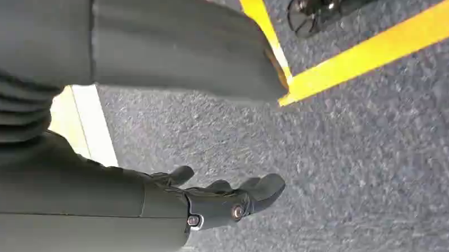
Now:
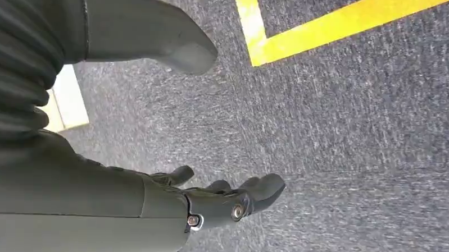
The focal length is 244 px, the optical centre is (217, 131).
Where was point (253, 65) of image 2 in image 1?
[281, 104]
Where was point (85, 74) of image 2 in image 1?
[116, 126]
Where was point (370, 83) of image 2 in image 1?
[416, 112]
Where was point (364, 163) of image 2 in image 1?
[426, 202]
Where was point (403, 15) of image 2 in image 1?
[441, 38]
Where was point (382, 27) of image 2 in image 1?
[418, 52]
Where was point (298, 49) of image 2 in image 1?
[327, 84]
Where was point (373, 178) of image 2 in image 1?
[442, 219]
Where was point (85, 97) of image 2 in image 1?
[116, 148]
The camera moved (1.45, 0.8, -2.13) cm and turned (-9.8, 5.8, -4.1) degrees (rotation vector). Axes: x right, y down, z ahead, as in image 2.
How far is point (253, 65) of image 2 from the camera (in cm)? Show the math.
In image 1: (281, 104)
Lens distortion: small
With the camera's turn undone = (281, 104) rotated by (9.8, -5.8, 4.1) degrees = (260, 65)
Parallax in x = 260 − 253 = 7 px, too small to triangulate
Depth ≈ 65.8 cm
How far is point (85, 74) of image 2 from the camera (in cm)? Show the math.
In image 1: (116, 126)
Lens distortion: small
With the camera's turn undone = (116, 126) rotated by (9.8, -5.8, 4.1) degrees = (85, 74)
Parallax in x = 85 − 85 = 0 px, too small to triangulate
Depth ≈ 124.1 cm
